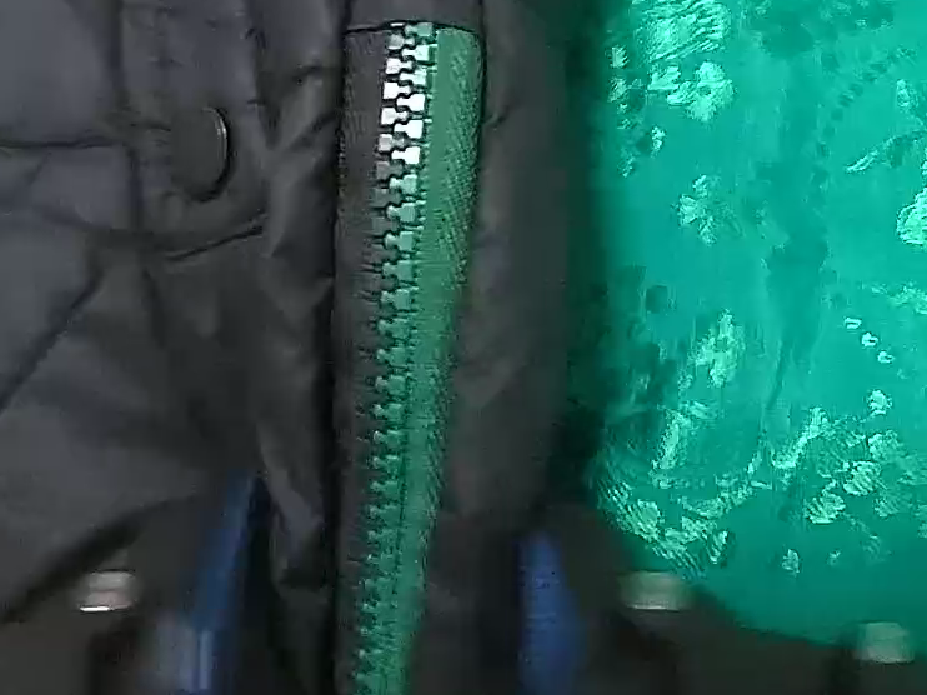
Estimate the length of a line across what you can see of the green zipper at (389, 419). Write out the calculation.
Actual size ≈ 1.1 cm
Endpoints: (358, 417), (446, 424)
Size in pixels = √((446 − 358)² + (424 − 417)²) = 88 px
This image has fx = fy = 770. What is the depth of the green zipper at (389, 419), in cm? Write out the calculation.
Distance = focal length × actual size / size in pixels = 770 × 1.1 / 88 = 9.6 cm
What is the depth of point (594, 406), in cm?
11.0
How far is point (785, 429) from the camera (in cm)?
9.9
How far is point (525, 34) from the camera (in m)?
0.098
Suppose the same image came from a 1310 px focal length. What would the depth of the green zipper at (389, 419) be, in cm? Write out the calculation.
Distance = focal length × actual size / size in pixels = 1310 × 1.1 / 88 = 16.4 cm
